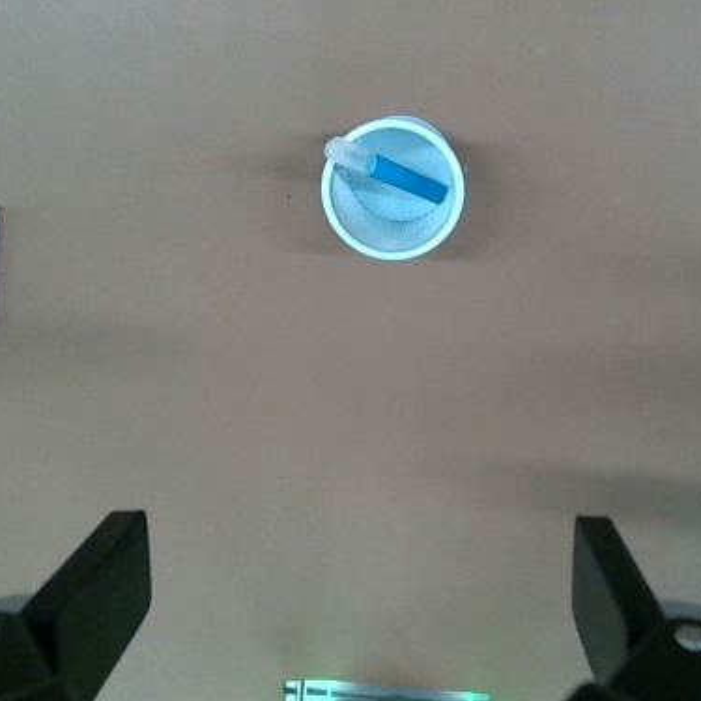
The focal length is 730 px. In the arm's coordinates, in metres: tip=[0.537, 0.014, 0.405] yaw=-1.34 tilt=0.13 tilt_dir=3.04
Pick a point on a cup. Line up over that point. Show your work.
Cup: at (397, 221)
Where the gripper would land: (414, 247)
Offset right in the image ≈ -0.016 m
Offset up in the image ≈ 0.004 m
Image right, in the arm's axes = (cos(yaw), sin(yaw)) = (cos(-1.34), sin(-1.34)) = (0.229, -0.973)
Image up, in the arm's axes = (-sin(yaw), cos(yaw)) = (0.973, 0.229)
Move = offset right * image right + offset up * image up = -0.016 * (0.229, -0.973) + 0.004 * (0.973, 0.229) = (0.000, 0.016) m
Goal = tip + move = (0.537, 0.014) + (0.000, 0.016) = (0.537, 0.030) m
Distance to move = sqrt(0.000^2 + 0.016^2) = 0.016 m
Already lined up (within 0.02 m)? 0.016 < 0.02, so yes
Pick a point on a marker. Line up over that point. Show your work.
Marker: at (393, 172)
Where the gripper would land: (414, 247)
Offset right in the image ≈ -0.014 m
Offset up in the image ≈ 0.046 m
Image right, in the arm's axes = (cos(yaw), sin(yaw)) = (cos(-1.34), sin(-1.34)) = (0.229, -0.973)
Image up, in the arm's axes = (-sin(yaw), cos(yaw)) = (0.973, 0.229)
Move = offset right * image right + offset up * image up = -0.014 * (0.229, -0.973) + 0.046 * (0.973, 0.229) = (0.042, 0.024) m
Goal = tip + move = (0.537, 0.014) + (0.042, 0.024) = (0.579, 0.038) m
Distance to move = sqrt(0.042^2 + 0.024^2) = 0.048 m
Already lined up (within 0.02 m)? 0.048 >= 0.02, so no
